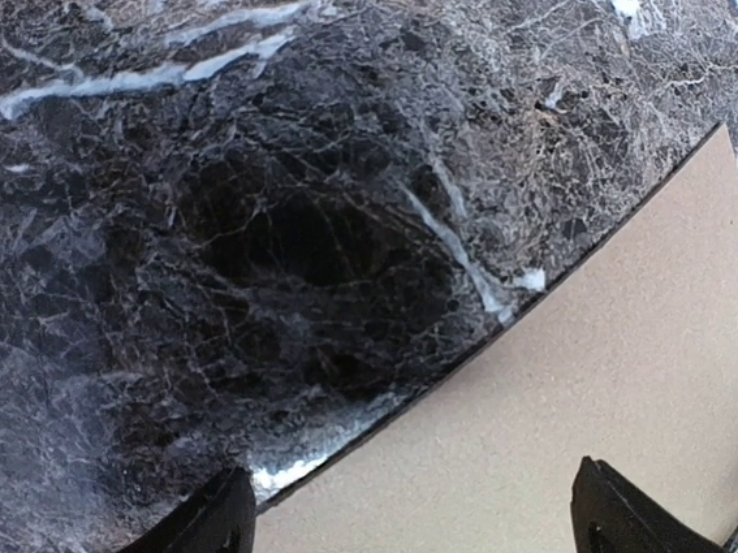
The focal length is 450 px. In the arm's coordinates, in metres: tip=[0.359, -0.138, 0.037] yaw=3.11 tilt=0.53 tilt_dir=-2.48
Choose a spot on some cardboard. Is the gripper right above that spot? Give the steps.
Cardboard: pixel (633, 368)
Where the gripper would land: (380, 451)
Gap right in the picture ~ 0.100 m
Gap up in the picture ~ 0.004 m
Picture right, in the arm's axes = (cos(yaw), sin(yaw)) = (cos(3.11), sin(3.11)) = (-1.000, 0.032)
Picture up, in the arm's axes = (-sin(yaw), cos(yaw)) = (-0.032, -1.000)
Move = gap right * picture right + gap up * picture up = 0.100 * (-1.000, 0.032) + 0.004 * (-0.032, -1.000) = (-0.100, -0.001) m
Target = tip + move = (0.359, -0.138) + (-0.100, -0.001) = (0.259, -0.139) m
Length of the move = sqrt((-0.100)**2 + (-0.001)**2) = 0.100 m
Lined up (within 0.02 m)? 0.100 >= 0.02, so no
